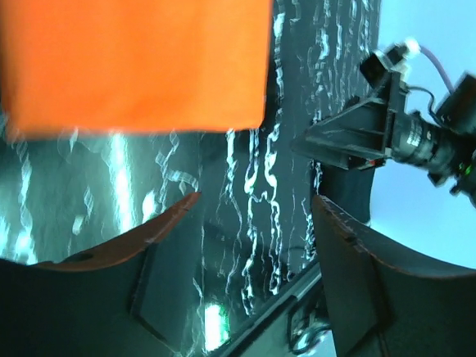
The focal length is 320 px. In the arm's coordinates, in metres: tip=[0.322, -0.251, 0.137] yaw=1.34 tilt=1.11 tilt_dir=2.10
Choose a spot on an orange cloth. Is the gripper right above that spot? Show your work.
Orange cloth: at (123, 47)
Going straight down, the gripper lands at: (105, 168)
Offset right in the image ≈ 0.008 m
Offset up in the image ≈ 0.080 m
Image right, in the arm's axes = (cos(yaw), sin(yaw)) = (cos(1.34), sin(1.34)) = (0.229, 0.973)
Image up, in the arm's axes = (-sin(yaw), cos(yaw)) = (-0.973, 0.229)
Move = offset right · image right + offset up · image up = 0.008 · (0.229, 0.973) + 0.080 · (-0.973, 0.229) = (-0.076, 0.026) m
Target = tip + move = (0.322, -0.251) + (-0.076, 0.026) = (0.246, -0.225) m
Distance to move = √((-0.076)² + 0.026²) = 0.080 m
Lined up (within 0.02 m)? 0.080 ≥ 0.02, so no
